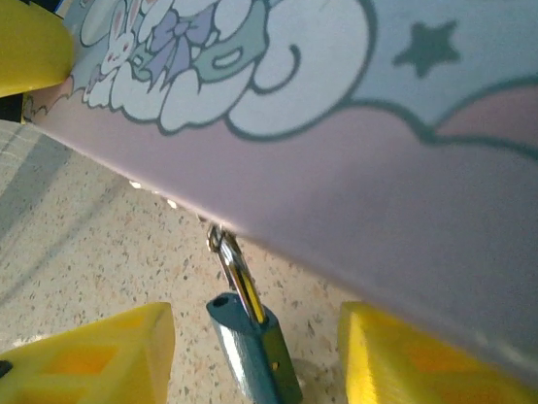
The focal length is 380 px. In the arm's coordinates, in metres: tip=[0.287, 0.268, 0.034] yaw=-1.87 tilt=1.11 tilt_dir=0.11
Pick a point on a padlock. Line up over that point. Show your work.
Padlock: at (247, 326)
Where the gripper would land: (255, 320)
Offset right in the image ≈ -0.003 m
Offset up in the image ≈ -0.002 m
Image right, in the arm's axes = (cos(yaw), sin(yaw)) = (cos(-1.87), sin(-1.87)) = (-0.295, -0.956)
Image up, in the arm's axes = (-sin(yaw), cos(yaw)) = (0.956, -0.295)
Move = offset right × image right + offset up × image up = -0.003 × (-0.295, -0.956) + (-0.002) × (0.956, -0.295) = (-0.001, 0.003) m
Target = tip + move = (0.287, 0.268) + (-0.001, 0.003) = (0.286, 0.271) m
Length of the move = √((-0.001)² + 0.003²) = 0.003 m
Lined up before the move (within 0.02 m)? 0.003 < 0.02, so yes
